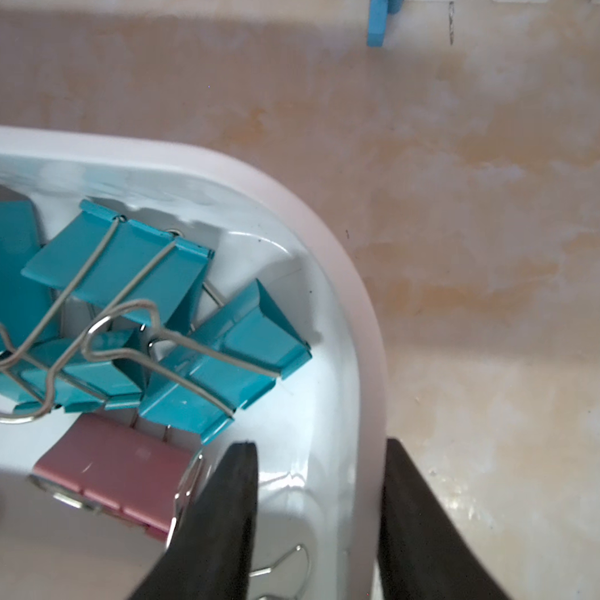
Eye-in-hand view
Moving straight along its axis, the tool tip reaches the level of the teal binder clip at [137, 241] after 5.8 centimeters.
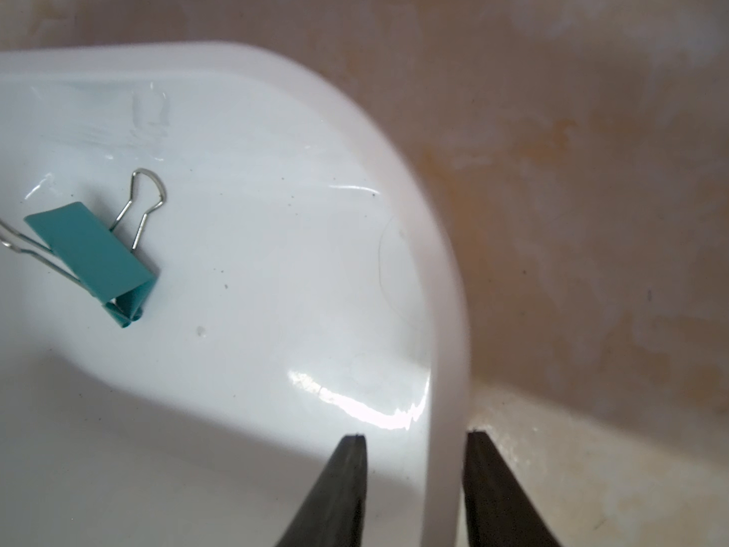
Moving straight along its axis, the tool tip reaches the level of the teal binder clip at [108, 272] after 6.9 centimeters.
